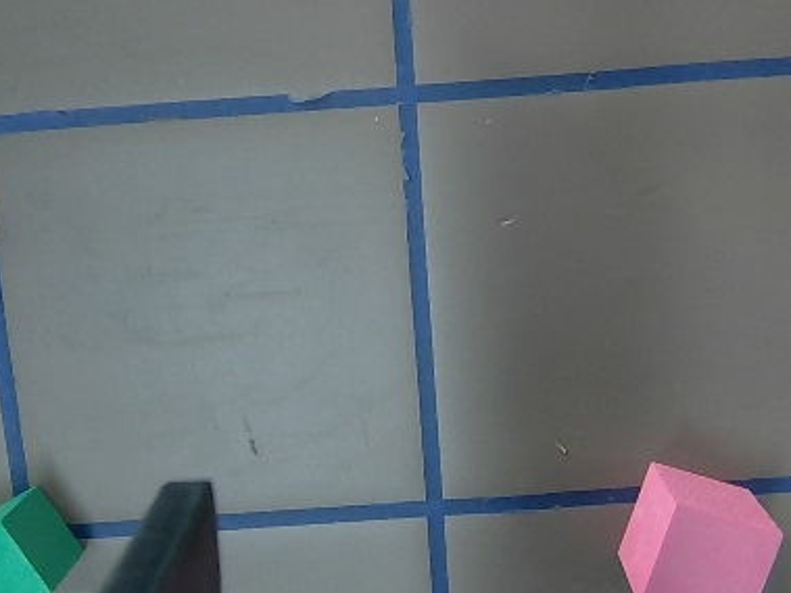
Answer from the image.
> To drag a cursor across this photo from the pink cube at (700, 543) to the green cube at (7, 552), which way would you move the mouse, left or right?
Left
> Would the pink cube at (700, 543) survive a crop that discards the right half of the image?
No
